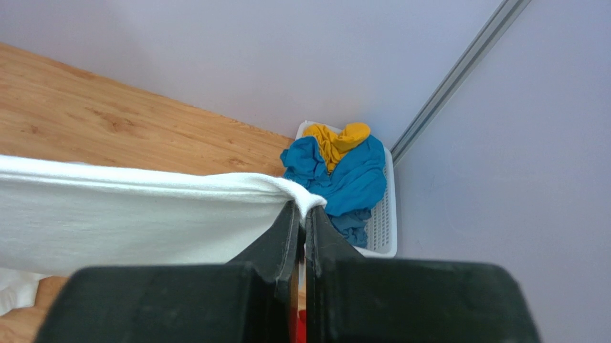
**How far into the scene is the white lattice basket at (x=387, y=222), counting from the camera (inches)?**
28.0 in

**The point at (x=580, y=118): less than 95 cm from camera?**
Yep

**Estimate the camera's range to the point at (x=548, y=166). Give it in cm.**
41.2 cm

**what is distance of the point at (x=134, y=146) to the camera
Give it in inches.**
29.4 in

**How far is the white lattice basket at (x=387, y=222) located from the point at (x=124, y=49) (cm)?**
78.1 cm

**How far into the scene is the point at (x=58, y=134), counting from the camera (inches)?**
27.9 in

